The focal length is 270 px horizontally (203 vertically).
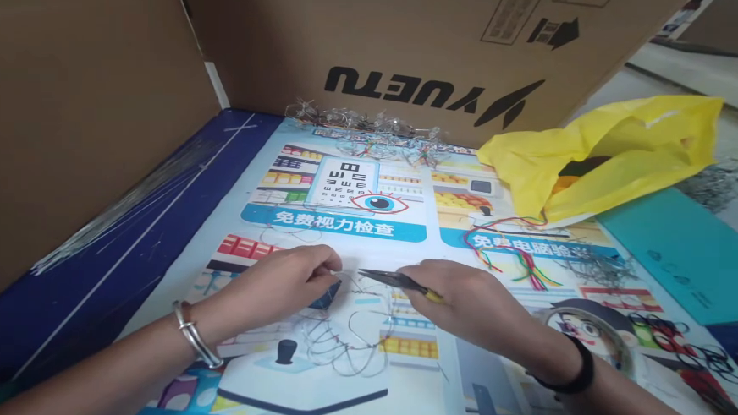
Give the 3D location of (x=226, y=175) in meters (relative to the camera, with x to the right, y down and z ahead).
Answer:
(-0.225, -0.067, 0.404)

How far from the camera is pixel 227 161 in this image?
0.432 meters

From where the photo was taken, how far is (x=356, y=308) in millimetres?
278

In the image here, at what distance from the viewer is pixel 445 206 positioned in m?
0.420

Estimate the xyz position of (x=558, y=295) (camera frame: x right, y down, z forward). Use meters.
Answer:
(0.220, 0.138, 0.331)

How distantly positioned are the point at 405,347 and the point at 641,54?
94.7cm

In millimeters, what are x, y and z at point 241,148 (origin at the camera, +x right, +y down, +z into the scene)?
(-231, -142, 465)

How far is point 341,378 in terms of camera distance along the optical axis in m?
0.230

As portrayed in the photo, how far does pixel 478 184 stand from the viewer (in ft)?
1.567

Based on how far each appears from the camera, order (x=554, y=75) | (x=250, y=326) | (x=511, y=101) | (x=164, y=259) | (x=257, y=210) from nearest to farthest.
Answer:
(x=250, y=326), (x=164, y=259), (x=257, y=210), (x=554, y=75), (x=511, y=101)

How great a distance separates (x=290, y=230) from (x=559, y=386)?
298mm

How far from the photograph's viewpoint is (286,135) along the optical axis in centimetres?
50.6

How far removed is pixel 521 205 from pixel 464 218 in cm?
9.4

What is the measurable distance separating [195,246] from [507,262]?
0.384m

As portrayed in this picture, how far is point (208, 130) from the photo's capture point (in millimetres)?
488

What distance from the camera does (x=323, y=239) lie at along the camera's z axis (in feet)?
1.094

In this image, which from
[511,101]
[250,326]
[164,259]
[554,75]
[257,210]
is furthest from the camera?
[511,101]

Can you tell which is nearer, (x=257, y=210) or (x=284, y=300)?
(x=284, y=300)

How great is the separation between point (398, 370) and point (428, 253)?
16.3cm

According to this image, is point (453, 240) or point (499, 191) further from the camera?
point (499, 191)

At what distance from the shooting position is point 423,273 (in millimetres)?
237

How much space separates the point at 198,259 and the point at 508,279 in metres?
0.365
